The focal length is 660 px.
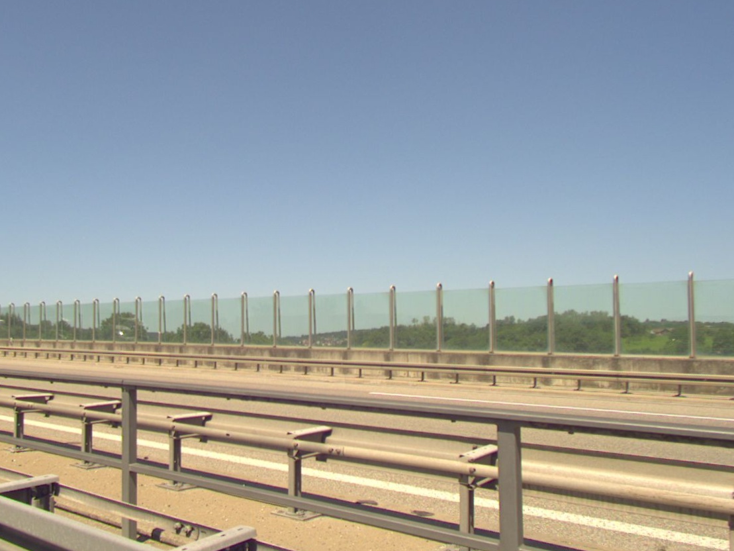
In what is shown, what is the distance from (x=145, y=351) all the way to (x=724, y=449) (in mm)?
29103

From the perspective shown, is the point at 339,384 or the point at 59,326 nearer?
the point at 339,384

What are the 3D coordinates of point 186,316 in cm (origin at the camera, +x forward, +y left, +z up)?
(3293, 926, -200)

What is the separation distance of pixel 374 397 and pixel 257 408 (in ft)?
17.9

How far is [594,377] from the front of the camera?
70.5 ft

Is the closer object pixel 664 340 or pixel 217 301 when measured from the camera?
pixel 664 340

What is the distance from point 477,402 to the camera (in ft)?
60.7

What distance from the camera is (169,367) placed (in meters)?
33.0

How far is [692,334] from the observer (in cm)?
2138

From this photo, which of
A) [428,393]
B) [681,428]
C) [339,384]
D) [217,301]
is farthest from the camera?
[217,301]

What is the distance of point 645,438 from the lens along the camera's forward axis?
1143cm

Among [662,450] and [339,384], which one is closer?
[662,450]

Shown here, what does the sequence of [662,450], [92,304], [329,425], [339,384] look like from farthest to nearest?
1. [92,304]
2. [339,384]
3. [329,425]
4. [662,450]

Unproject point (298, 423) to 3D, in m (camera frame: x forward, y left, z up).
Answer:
(11.70, 1.23, -2.57)

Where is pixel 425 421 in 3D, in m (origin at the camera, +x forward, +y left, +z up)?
(12.90, -1.08, -2.71)

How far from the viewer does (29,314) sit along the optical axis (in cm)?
4130

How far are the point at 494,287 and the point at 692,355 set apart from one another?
6.31 m

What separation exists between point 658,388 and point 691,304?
257 cm

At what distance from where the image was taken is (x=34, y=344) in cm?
4031

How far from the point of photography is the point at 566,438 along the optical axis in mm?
10729

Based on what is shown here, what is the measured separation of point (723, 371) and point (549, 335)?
480cm

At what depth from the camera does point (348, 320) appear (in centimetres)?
2757

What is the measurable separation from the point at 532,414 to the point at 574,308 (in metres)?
8.79
